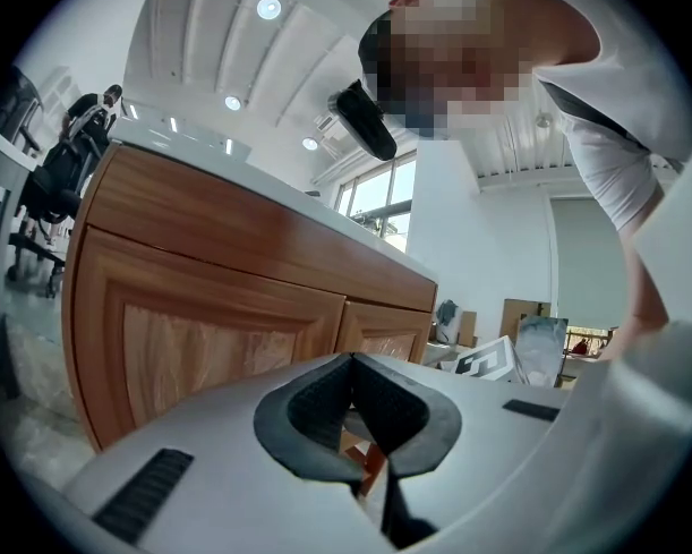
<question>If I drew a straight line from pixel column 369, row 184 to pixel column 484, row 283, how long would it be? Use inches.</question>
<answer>The distance is about 189.0 in.</answer>
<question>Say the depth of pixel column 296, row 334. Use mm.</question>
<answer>Approximately 196 mm.</answer>
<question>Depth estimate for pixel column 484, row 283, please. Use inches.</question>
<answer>Around 84.5 in.</answer>
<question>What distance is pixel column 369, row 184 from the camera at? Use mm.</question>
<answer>The camera is 5367 mm from pixel column 369, row 184.</answer>
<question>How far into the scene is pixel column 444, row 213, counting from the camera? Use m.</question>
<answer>Pixel column 444, row 213 sits about 2.820 m away.</answer>
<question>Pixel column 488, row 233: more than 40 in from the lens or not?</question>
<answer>Yep</answer>
